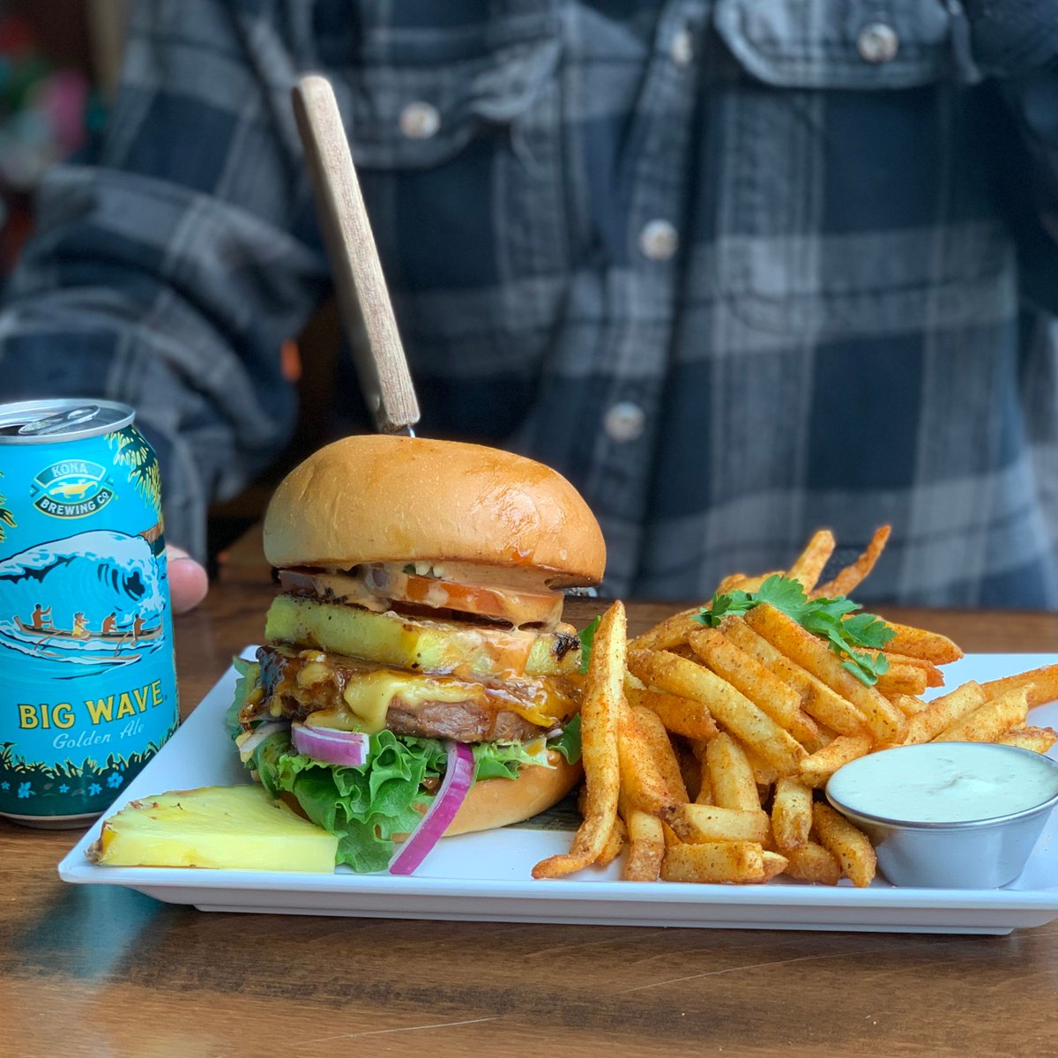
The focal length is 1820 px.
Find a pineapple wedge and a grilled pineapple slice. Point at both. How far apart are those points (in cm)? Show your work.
Pineapple wedge: at (212, 834), depth ≈ 51.8 cm
Grilled pineapple slice: at (419, 641), depth ≈ 55.5 cm
Offset across the image ≈ 7.7 cm
Depth offset = 55.5 − 51.8 = 3.7 cm
Distance = √(offset across the image² + depth offset²) = √(7.7² + 3.7²) = 8.5 cm
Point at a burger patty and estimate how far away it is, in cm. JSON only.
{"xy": [401, 712], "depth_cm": 54.8}
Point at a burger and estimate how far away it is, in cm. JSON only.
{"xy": [419, 645], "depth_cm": 55.5}
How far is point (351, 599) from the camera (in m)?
0.572
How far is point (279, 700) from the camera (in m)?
0.567
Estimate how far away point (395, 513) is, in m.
0.547
